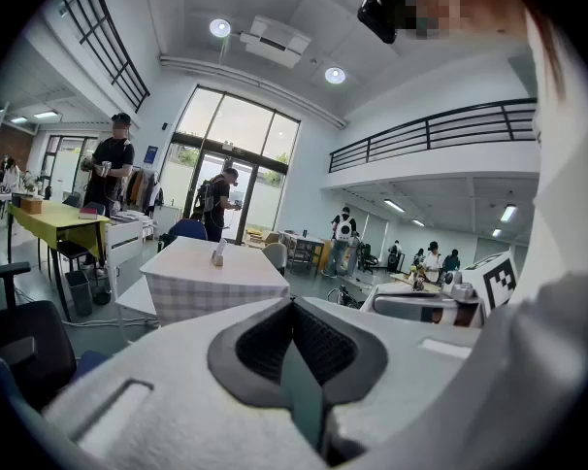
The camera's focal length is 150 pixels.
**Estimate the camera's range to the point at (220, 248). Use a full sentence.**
The scene depth at the point at (220, 248) is 0.78 metres.

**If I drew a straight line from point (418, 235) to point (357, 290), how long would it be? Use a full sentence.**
A straight line from point (418, 235) to point (357, 290) would be 4.59 metres long.

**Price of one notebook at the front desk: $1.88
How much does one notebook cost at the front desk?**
One notebook costs $1.88 at the front desk.

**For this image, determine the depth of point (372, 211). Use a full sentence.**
In this image, the depth of point (372, 211) is roughly 5.90 metres.

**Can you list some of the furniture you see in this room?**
Tables, office chairs and a clothes rack.

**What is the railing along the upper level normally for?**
It keeps people from falling off the edge of the upper floor.

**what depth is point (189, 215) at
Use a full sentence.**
Looking through the camera, point (189, 215) is about 3.43 metres away.

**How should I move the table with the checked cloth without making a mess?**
Take the things off the top first, then lift the table slowly so the cloth doesn't slip.

